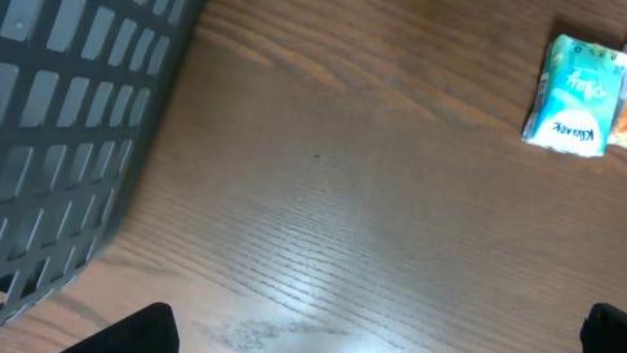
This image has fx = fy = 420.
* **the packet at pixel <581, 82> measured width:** 5 centimeters
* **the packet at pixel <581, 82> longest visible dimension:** 8 centimeters
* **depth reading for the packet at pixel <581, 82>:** 28 centimeters
